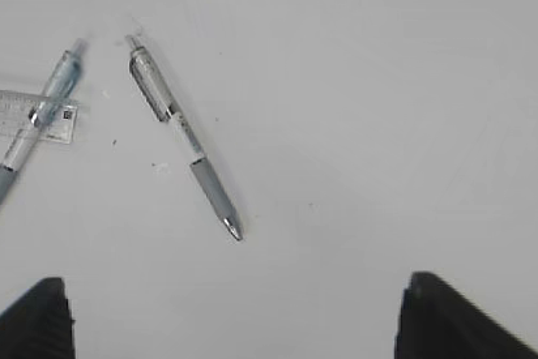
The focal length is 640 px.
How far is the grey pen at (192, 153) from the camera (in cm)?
41.6
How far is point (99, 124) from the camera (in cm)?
41.7
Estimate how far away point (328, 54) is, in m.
0.407
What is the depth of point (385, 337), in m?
0.385
